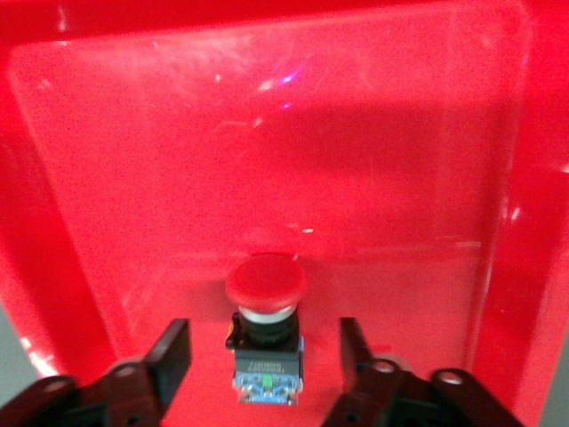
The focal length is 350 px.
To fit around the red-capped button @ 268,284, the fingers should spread 3.7 cm.
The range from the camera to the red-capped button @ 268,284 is 15.9 cm.
